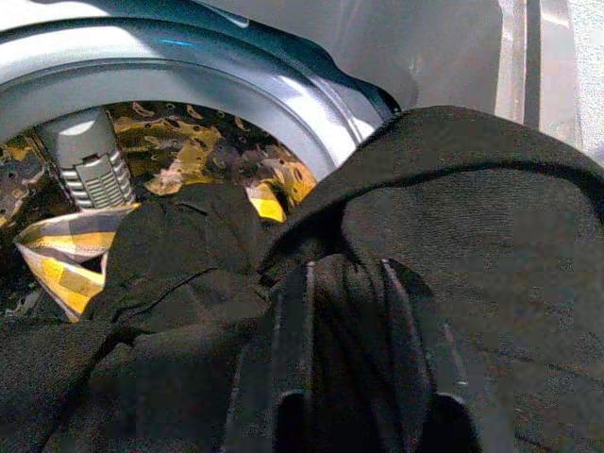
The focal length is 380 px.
quick q: the grey agitator post near [90, 170] under 0.2 m from the cam?
no
Need the farther of the point at [375, 226] and the point at [48, 159] from the camera. Answer in a sentence.
My answer is the point at [48, 159].
How much distance separates the camera from the point at [563, 343]? Answer in a sentence.
I'd estimate 0.089 m.
Estimate depth: the point at [509, 24]. Answer in a sentence.
It's 0.187 m away.
